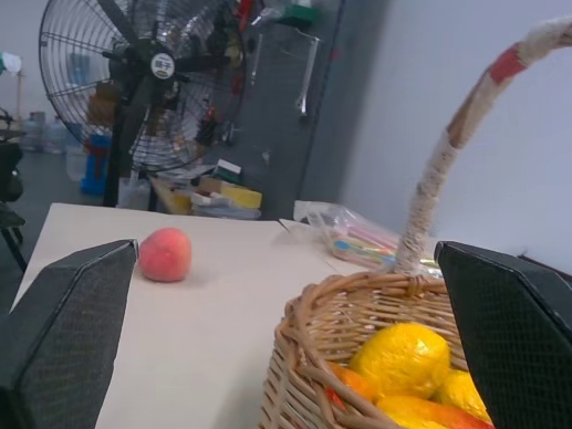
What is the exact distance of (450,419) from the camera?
0.249 m

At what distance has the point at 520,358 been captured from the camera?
73mm

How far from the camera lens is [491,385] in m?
0.081

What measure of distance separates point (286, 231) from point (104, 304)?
29.51 inches

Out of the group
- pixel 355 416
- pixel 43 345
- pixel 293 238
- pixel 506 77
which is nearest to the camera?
pixel 43 345

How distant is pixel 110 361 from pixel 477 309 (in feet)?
0.237

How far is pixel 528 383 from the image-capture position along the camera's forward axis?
2.79 inches

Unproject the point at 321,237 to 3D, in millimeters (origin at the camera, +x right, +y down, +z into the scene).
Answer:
(61, 40, 777)

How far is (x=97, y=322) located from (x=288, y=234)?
2.413 feet

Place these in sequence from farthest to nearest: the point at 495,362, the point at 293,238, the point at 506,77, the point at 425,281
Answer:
the point at 293,238, the point at 425,281, the point at 506,77, the point at 495,362

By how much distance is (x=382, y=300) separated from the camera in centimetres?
31.7

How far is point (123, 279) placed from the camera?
9.1 centimetres

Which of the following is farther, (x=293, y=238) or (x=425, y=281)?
(x=293, y=238)

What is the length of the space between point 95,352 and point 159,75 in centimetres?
116.9

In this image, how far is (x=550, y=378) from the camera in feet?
0.217

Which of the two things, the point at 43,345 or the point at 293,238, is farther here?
the point at 293,238

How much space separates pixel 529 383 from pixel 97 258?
0.249 feet

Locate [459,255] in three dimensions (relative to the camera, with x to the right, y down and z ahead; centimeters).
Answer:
(3.7, 0.9, 9.5)

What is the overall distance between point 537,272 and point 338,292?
0.219 m

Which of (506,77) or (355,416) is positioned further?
(506,77)

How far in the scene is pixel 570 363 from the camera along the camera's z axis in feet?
0.206

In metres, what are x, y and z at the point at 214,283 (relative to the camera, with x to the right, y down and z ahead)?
(-0.091, 0.087, 0.541)

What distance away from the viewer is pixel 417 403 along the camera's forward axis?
267 mm
